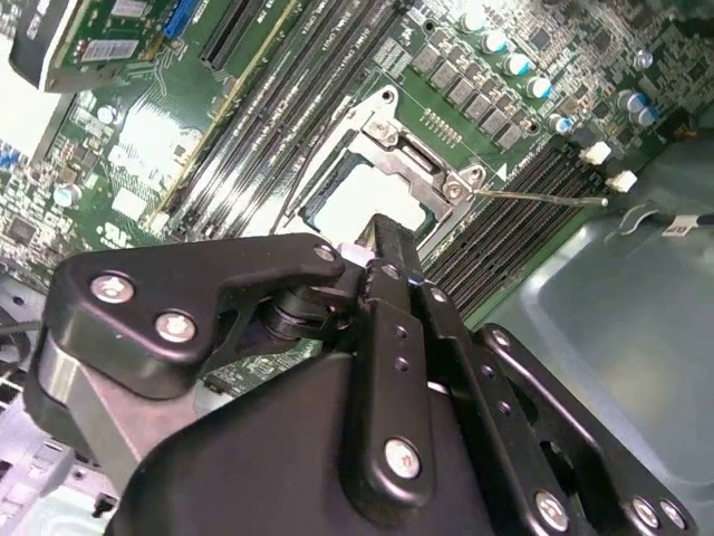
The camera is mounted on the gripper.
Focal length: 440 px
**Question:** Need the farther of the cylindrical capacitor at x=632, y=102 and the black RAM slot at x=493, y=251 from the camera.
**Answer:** black RAM slot

